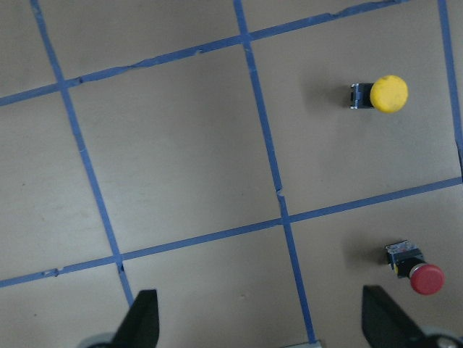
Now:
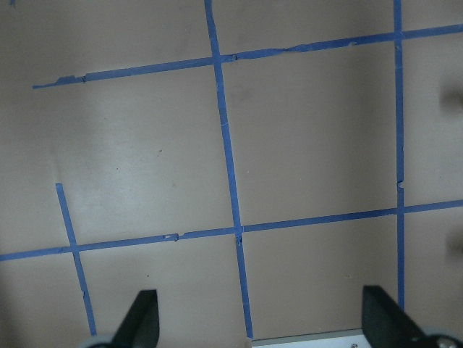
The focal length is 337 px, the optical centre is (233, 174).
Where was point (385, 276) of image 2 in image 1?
[284, 292]
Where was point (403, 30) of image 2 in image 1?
[249, 31]
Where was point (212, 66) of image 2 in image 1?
[59, 92]
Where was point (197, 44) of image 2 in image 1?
[40, 72]
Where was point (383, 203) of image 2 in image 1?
[265, 214]
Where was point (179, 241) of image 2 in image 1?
[60, 276]
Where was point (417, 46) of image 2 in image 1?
[268, 46]
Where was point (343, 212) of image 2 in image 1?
[224, 228]
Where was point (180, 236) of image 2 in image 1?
[60, 271]
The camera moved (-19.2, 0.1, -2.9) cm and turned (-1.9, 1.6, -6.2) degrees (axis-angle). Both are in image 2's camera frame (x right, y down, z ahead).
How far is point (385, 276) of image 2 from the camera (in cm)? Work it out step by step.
Match in image 1: (284, 292)
Lens distortion: small
Without the rotation = (284, 292) rotated by (1.9, -1.6, 6.2) degrees = (262, 283)
Shift in x = 262 - 385 = -123 px
Pixels from centre = 262 - 233 = 29 px
Depth = (focal length · move right - pixels from centre · move ahead) / shift = (337 · (-19.2) - 29 · (-2.9)) / (-123) = (-6470.4 - (-84.1)) / (-123) = -6386.3 / (-123) = 51.9 cm
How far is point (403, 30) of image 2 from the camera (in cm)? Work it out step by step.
Match in image 1: (249, 31)
Lens distortion: small
Without the rotation = (249, 31) rotated by (1.9, -1.6, 6.2) degrees = (256, 20)
Shift in x = 256 - 403 = -147 px
Pixels from centre = 256 - 233 = 23 px
Depth = (focal length · move right - pixels from centre · move ahead) / shift = (337 · (-19.2) - 23 · (-2.9)) / (-147) = (-6470.4 - (-66.7)) / (-147) = -6403.7 / (-147) = 43.6 cm
